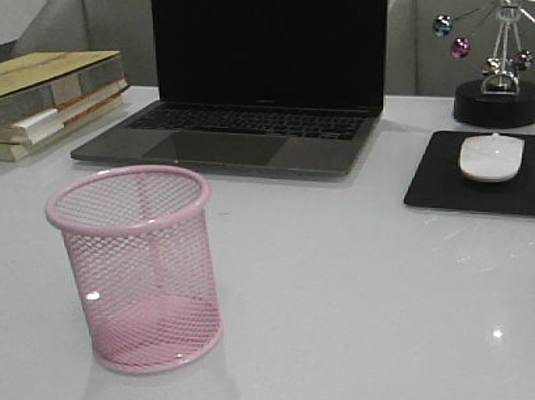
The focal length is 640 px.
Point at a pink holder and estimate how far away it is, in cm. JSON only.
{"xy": [106, 213], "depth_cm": 40.4}
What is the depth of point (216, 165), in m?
0.65
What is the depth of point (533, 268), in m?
0.48
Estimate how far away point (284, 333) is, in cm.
41.7
